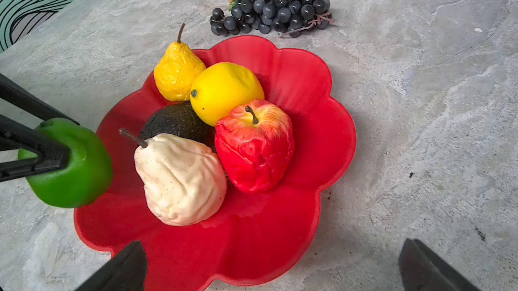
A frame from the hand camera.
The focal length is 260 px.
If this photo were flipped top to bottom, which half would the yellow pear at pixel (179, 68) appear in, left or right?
Left.
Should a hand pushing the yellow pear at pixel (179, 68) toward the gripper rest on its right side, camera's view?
No.
